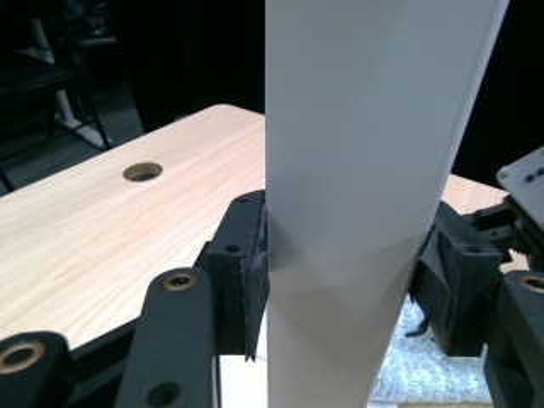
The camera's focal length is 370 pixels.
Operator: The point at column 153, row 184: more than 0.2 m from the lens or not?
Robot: yep
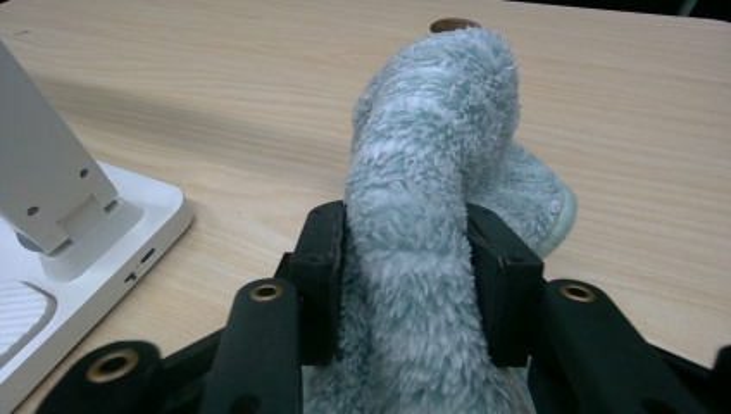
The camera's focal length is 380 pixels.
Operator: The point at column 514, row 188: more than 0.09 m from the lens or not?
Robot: yep
